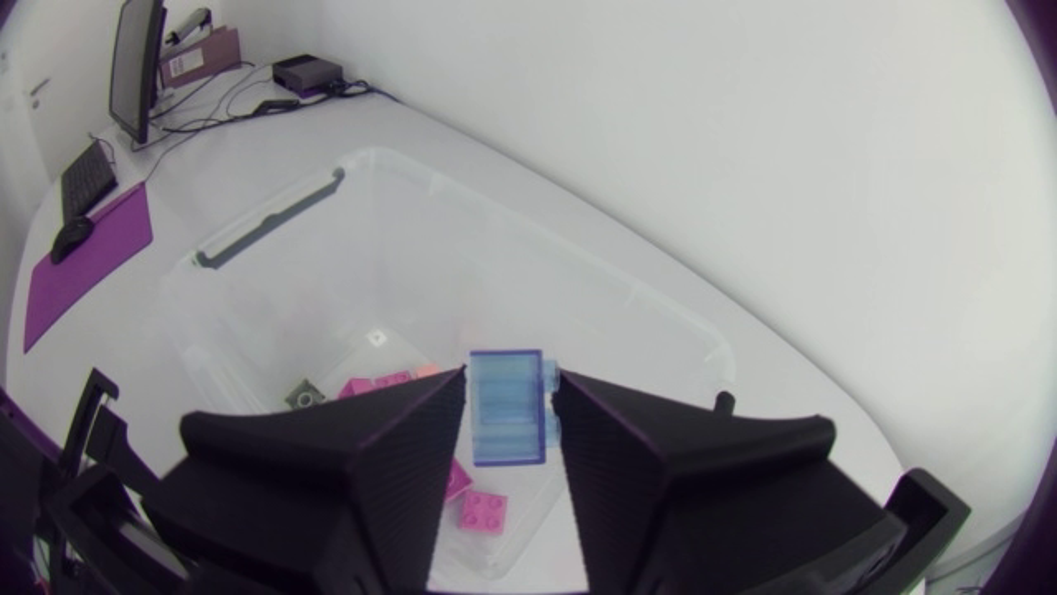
For a two-finger grasp, how wide is the blue brick at pixel (507, 407)?
Answer: 2.0 cm
